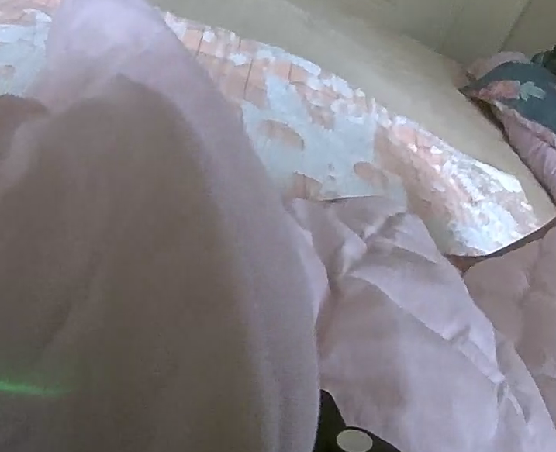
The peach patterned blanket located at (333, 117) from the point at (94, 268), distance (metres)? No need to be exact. Straight line: 0.59 m.
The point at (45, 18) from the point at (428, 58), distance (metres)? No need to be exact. Straight line: 1.32 m.
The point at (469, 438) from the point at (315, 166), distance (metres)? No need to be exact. Straight line: 0.40 m.
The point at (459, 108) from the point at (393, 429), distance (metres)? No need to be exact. Straight line: 1.17 m.
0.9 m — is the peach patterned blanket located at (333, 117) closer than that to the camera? Yep.
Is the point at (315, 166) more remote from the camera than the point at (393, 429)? Yep.
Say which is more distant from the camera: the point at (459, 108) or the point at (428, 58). I think the point at (428, 58).
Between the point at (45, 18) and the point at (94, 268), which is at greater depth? The point at (45, 18) sits farther back.
